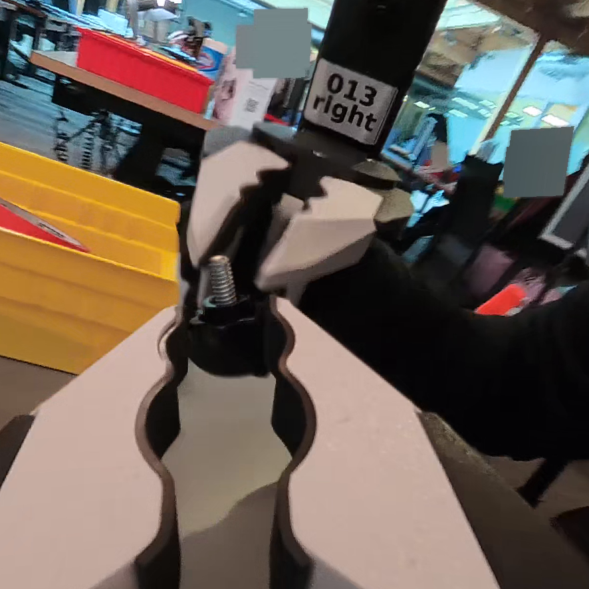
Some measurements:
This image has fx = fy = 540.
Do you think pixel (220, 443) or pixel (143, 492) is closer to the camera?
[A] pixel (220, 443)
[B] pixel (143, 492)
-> [B]
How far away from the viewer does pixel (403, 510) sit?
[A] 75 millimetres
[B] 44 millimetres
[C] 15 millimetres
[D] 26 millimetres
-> [A]
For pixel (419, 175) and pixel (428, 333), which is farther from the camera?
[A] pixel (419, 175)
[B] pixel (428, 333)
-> [A]
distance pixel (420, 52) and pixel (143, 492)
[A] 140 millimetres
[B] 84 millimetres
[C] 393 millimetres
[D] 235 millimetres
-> [D]
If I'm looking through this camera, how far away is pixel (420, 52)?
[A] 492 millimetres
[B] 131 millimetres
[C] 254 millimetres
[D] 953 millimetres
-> [C]
